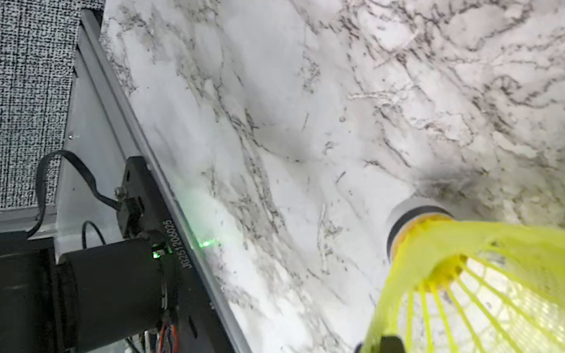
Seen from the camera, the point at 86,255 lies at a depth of 32.0 cm.
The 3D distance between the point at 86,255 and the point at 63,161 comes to 35.6 cm.
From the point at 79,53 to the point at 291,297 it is 43.8 cm.
